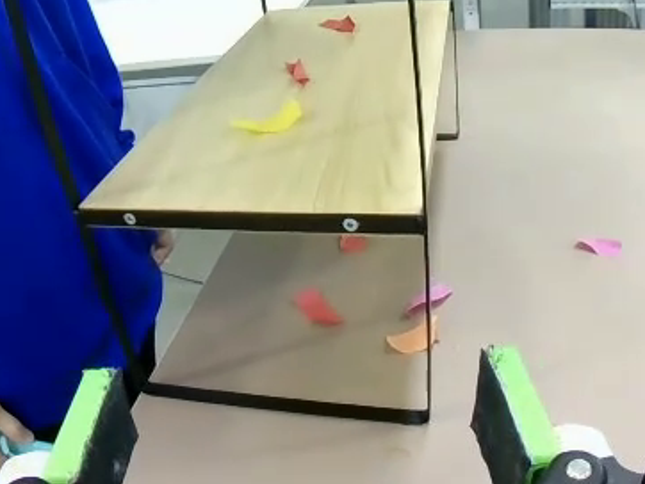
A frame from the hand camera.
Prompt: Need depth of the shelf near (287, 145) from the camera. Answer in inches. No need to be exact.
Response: About 16 inches from the camera.

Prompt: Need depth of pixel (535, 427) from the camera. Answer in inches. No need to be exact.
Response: About 4 inches from the camera.

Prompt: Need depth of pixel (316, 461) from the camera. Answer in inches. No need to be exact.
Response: About 15 inches from the camera.

